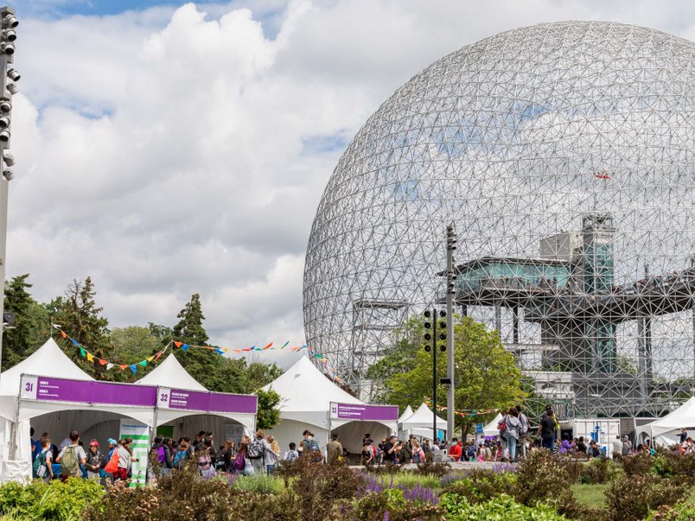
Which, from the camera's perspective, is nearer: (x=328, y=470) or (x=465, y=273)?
(x=328, y=470)

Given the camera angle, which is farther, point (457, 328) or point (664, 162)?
point (664, 162)

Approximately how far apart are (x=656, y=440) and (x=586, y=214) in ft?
74.0

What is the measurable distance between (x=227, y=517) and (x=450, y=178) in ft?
184

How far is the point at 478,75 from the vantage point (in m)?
66.2

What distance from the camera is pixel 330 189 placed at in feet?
246

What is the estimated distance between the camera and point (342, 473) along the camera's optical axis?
1360 centimetres

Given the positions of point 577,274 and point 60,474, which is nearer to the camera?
point 60,474

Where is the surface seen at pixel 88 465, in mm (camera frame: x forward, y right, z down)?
(19661, -5523, 4384)

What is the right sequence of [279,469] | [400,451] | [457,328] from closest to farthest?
1. [279,469]
2. [400,451]
3. [457,328]

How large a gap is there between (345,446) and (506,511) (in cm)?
2987

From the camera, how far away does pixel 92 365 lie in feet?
171

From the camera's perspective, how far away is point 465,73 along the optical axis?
6729 cm

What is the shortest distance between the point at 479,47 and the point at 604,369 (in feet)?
90.7

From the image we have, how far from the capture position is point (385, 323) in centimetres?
6584

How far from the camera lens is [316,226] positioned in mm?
76071

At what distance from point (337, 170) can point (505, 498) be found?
67.4 metres

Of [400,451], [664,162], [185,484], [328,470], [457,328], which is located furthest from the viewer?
[664,162]

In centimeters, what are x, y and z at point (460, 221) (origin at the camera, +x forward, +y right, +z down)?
(6036, 757, -261)

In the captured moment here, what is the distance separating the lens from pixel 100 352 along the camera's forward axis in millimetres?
56856

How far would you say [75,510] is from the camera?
10.9 m

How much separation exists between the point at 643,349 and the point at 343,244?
24.0 m

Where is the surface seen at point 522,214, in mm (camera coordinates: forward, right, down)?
(58476, 11413, -2990)
